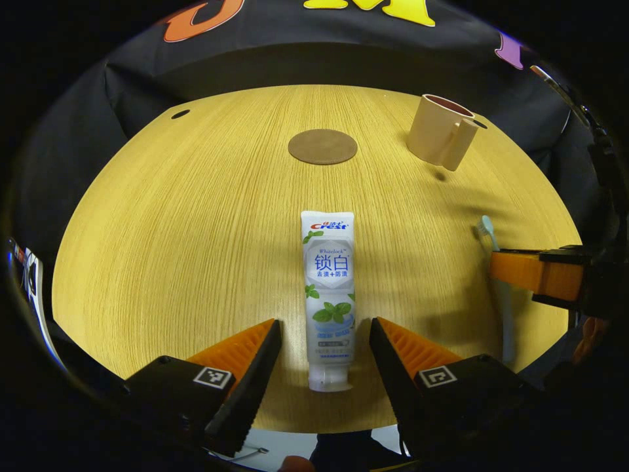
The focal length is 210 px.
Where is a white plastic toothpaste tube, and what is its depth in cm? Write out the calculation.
Location: (329, 295)
Opposite edges: (305, 302), (354, 301)
Apparent span = sqrt((354 - 305)^2 + (302 - 301)^2) = 49 px
True span ≈ 3.0 cm
Depth = focal length * true span / apparent span = 210 * 3.0 / 49 = 12.9 cm
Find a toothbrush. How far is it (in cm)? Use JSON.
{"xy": [488, 229], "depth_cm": 15.9}
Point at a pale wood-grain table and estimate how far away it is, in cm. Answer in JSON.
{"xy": [186, 229], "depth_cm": 16.1}
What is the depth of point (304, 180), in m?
0.197
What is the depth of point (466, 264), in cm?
15.9
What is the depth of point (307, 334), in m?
0.111
